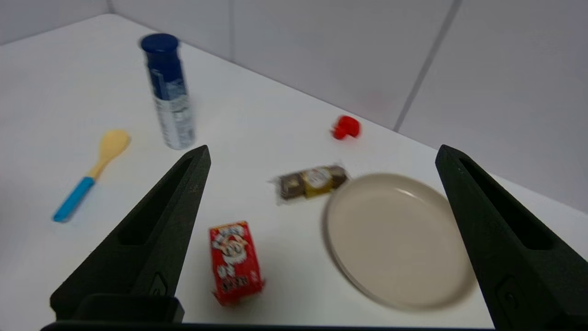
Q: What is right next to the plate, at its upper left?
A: A small brown and yellow wrapped item is next to the plate.
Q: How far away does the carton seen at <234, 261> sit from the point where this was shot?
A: 35.0 cm.
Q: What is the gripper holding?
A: Nothing
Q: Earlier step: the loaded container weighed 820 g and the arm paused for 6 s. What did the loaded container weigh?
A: The loaded container weighed 820 g.
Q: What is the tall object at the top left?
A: A cylindrical container with a blue top
